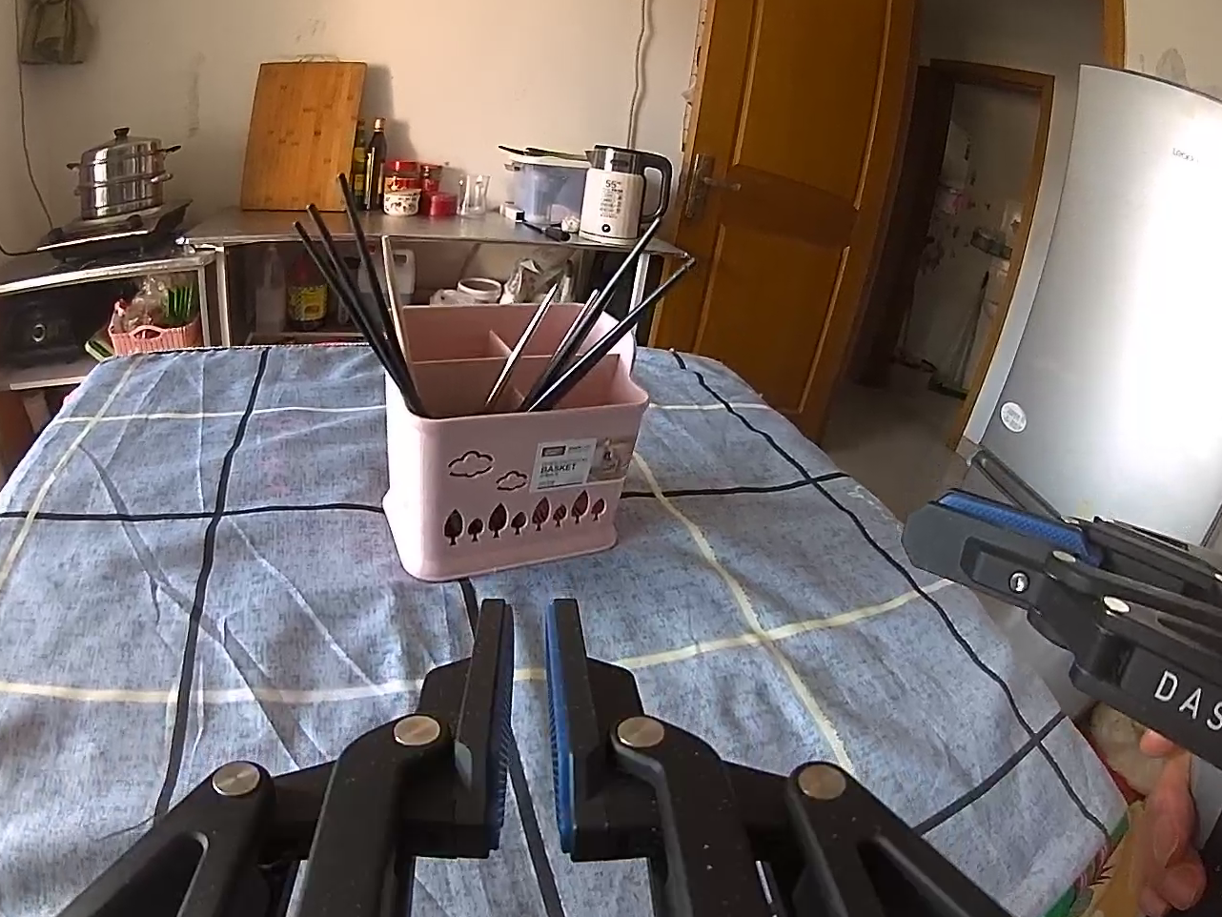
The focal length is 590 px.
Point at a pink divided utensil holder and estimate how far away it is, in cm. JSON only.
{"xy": [492, 491], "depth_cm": 33.6}
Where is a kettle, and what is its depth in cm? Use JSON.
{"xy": [614, 181], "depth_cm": 124.6}
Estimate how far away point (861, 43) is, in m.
1.208
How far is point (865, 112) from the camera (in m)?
1.345
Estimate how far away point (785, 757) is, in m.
0.257
